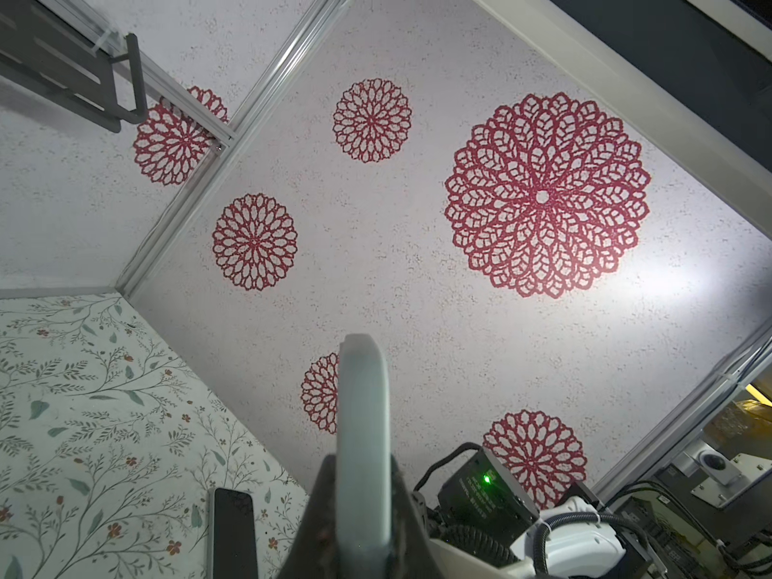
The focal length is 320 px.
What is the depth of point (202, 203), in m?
0.763
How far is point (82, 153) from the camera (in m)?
0.524
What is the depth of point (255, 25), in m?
0.615
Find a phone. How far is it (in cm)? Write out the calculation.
Position in the image: (233, 545)
Edges: (210, 533), (255, 533)
Size in the image = 255 - 210 = 45 px
Physical size ~ 6.8 cm
Distance = focal length * physical size / size in the image = 320 * 6.8 / 45 = 48.4 cm
